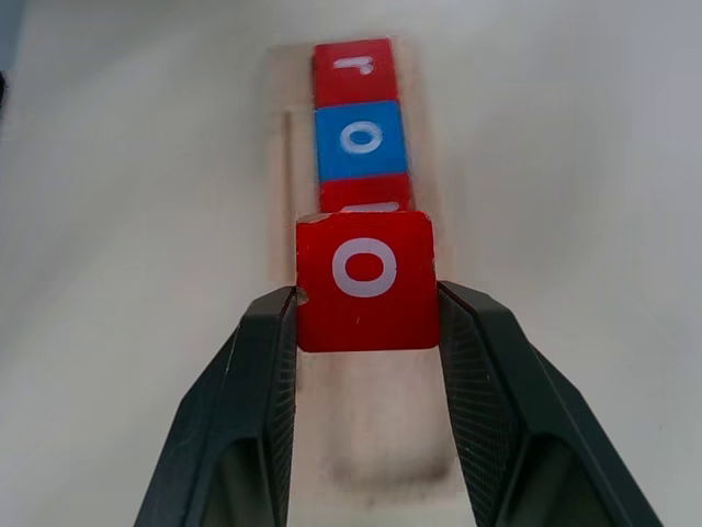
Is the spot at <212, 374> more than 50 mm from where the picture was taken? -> Yes
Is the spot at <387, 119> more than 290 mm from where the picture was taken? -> No
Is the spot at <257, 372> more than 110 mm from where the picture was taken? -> No
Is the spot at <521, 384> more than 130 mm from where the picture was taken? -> No
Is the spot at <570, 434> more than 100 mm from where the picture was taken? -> No
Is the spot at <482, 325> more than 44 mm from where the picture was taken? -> Yes
